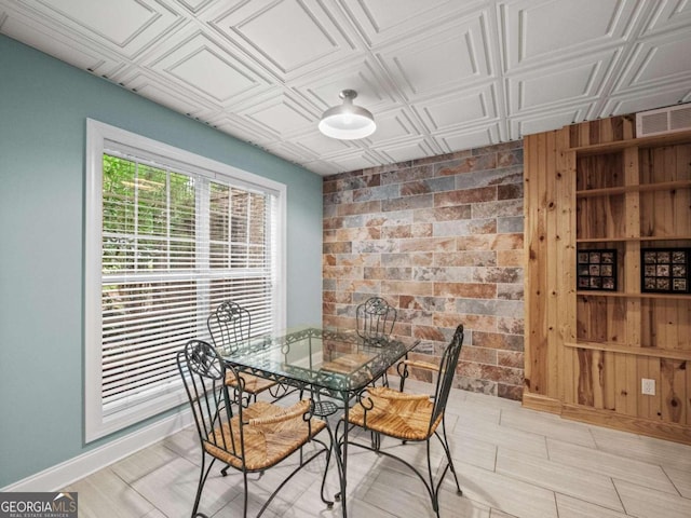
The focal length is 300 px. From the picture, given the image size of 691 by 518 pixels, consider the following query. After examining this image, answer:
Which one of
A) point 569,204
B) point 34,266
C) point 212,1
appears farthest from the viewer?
point 569,204

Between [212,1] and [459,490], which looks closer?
[212,1]

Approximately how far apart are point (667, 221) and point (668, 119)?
2.74 feet

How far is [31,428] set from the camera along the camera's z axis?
177 centimetres

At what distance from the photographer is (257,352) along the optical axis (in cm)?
223

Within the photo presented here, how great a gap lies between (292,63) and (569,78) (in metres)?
1.90

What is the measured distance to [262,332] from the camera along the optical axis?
3463mm

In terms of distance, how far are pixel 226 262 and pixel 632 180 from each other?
12.6ft

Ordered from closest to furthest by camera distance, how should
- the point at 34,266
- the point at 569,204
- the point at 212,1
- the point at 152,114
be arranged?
the point at 212,1
the point at 34,266
the point at 152,114
the point at 569,204

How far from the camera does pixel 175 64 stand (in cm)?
192

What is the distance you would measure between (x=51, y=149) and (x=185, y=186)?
2.98 feet

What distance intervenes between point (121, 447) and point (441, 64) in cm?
344

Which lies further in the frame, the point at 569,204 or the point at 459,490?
the point at 569,204

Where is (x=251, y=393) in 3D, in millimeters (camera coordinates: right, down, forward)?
(-730, 1038, 2297)

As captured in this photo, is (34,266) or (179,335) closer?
(34,266)

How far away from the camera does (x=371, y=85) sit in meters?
2.13

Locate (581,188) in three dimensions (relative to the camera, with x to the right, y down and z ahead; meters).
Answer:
(2.29, -0.69, 2.89)

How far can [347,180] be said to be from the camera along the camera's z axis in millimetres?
4246

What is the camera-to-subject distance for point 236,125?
2.77m

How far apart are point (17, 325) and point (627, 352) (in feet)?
14.5

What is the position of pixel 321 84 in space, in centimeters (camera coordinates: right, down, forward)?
(-17, -125, 213)

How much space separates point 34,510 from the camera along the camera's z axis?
5.55 feet

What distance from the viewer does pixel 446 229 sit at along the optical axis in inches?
138
